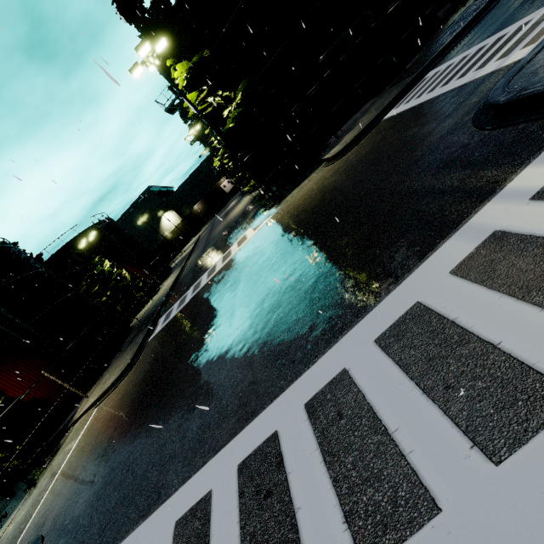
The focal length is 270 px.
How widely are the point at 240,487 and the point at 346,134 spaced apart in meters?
16.0

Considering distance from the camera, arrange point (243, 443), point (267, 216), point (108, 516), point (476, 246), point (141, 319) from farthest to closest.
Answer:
point (141, 319) > point (267, 216) > point (108, 516) > point (243, 443) > point (476, 246)

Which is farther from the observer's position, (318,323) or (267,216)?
(267,216)

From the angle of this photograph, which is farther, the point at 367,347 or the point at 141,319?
the point at 141,319

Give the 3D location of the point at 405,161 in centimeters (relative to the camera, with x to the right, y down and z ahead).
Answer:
(364, -301, 745)

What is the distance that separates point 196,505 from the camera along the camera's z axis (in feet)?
13.8

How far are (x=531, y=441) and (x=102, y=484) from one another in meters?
9.34

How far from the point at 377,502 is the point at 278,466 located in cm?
147

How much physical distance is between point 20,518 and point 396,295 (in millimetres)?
15410

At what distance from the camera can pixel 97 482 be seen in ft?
24.8

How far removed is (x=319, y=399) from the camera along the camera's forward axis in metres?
3.89

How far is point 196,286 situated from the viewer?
58.8 ft

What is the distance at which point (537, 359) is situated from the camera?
2420 millimetres

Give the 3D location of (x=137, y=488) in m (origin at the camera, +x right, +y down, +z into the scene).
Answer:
(-2.88, 4.63, 5.82)

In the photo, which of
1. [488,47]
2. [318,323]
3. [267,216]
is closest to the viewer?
[318,323]

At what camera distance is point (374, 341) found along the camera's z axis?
3.90 metres

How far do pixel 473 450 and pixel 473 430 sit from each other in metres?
0.17

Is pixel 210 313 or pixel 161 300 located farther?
pixel 161 300

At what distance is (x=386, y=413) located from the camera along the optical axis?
3061 millimetres

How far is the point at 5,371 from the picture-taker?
1730 cm

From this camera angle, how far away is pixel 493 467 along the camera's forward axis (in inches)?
84.7

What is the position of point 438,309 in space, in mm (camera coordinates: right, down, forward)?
(2138, 487, 3500)

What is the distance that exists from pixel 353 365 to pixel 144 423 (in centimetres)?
713
